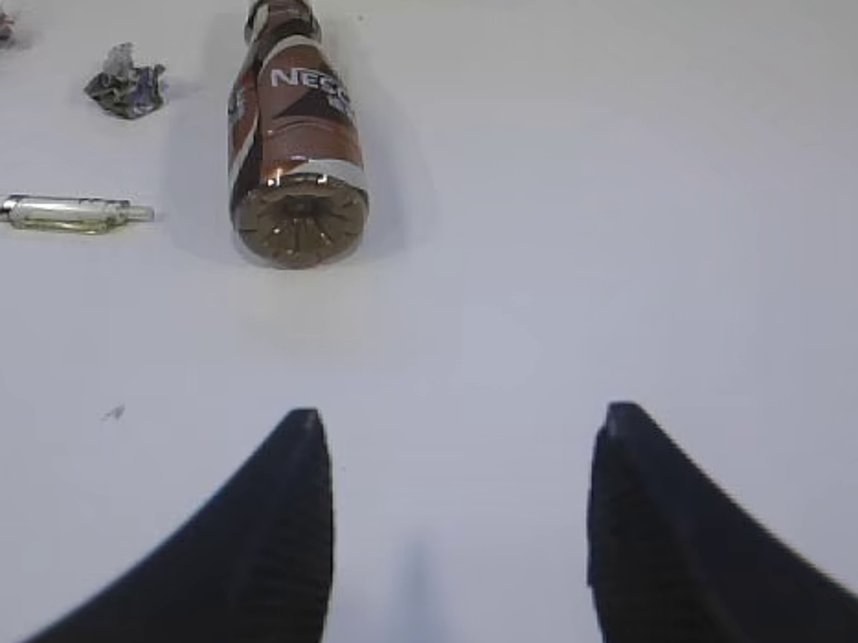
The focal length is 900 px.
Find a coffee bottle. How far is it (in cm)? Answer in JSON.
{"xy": [298, 168], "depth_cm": 36.2}
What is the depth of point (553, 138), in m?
0.463
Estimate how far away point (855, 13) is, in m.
0.545
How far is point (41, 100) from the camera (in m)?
0.458
